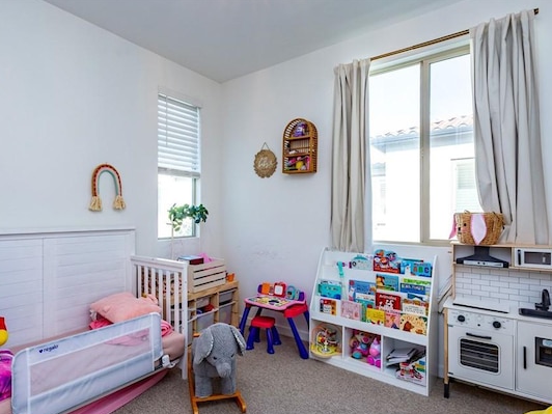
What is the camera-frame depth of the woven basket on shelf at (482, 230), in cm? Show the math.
Opposite edges: (454, 226), (504, 228)
True size across the view ≈ 32.0 cm
Size in the image = √((504 - 454)² + (228 - 226)²) = 50 px
Focal length ≈ 320 px
Depth = focal length · true size / size in the image = 320 · 32.0 / 50 = 204.8 cm
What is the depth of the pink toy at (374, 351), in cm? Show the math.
Opposite edges: (376, 335), (376, 367)
True size across the view ≈ 24.1 cm
Size in the image = 367 - 335 = 32 px
Depth = focal length · true size / size in the image = 320 · 24.1 / 32 = 241.0 cm
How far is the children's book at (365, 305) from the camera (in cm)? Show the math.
Opposite edges: (364, 293), (364, 321)
True size across the view ≈ 22.2 cm
Size in the image = 321 - 293 = 28 px
Depth = focal length · true size / size in the image = 320 · 22.2 / 28 = 253.7 cm
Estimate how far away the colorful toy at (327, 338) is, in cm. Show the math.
Opposite edges: (322, 322), (322, 359)
True size across the view ≈ 30.6 cm
Size in the image = 359 - 322 = 37 px
Depth = focal length · true size / size in the image = 320 · 30.6 / 37 = 264.6 cm
